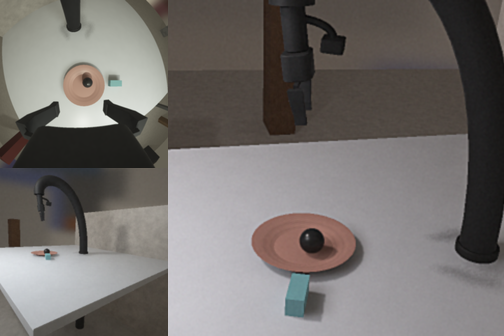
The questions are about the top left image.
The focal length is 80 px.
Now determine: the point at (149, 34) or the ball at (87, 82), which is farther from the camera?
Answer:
the point at (149, 34)
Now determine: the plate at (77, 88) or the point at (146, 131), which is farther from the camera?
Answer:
the point at (146, 131)
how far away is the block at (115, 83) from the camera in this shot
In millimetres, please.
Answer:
366 mm
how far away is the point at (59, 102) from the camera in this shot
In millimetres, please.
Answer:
394 mm
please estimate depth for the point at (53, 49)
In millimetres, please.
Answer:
376 mm
